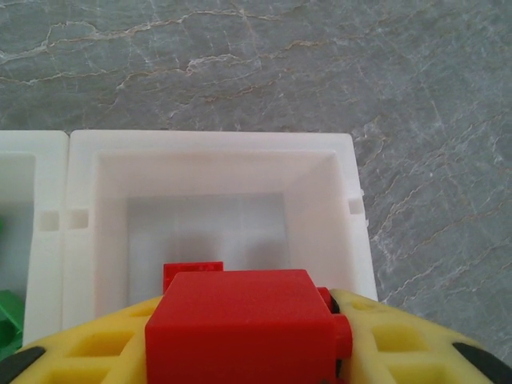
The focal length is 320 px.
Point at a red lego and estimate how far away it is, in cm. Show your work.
Pixel: (248, 327)
Edges: (146, 327), (349, 327)
Size in pixels = 349 − 146 = 203 px
Real size ≈ 4.3 cm
Distance = focal length × real size / size in pixels = 320 × 4.3 / 203 = 6.8 cm
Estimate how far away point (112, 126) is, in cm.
20.3
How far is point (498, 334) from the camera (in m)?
0.228
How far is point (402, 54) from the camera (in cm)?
27.3
